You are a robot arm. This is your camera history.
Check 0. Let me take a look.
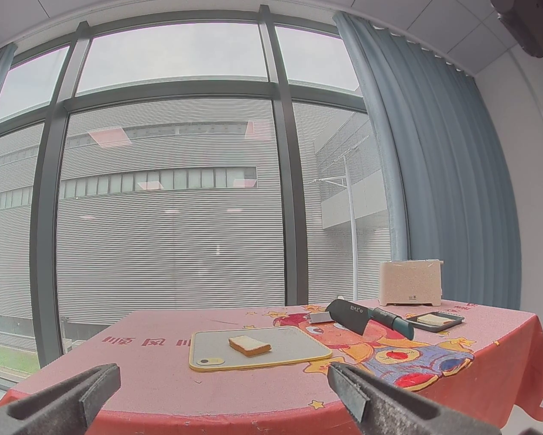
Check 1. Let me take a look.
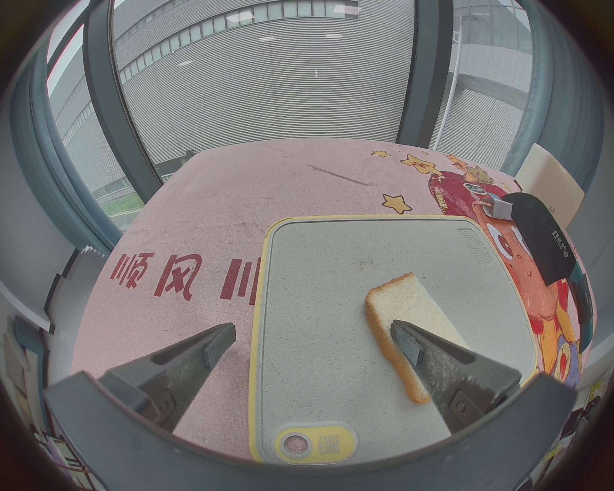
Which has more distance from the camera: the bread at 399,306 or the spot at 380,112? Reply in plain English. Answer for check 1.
I'd go with the spot at 380,112.
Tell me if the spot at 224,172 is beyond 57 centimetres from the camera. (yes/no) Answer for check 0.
yes
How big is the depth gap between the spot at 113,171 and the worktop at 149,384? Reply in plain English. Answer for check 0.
88.1 centimetres.
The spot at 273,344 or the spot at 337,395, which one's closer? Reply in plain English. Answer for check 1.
Closer: the spot at 337,395
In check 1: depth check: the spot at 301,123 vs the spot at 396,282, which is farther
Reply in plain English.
The spot at 301,123, by depth.
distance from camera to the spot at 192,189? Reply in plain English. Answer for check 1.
I'd say 22.8 centimetres.
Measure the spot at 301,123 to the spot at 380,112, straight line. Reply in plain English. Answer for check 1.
Just about 34.5 centimetres.
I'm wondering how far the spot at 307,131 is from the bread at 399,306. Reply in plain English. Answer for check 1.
About 77.5 centimetres.
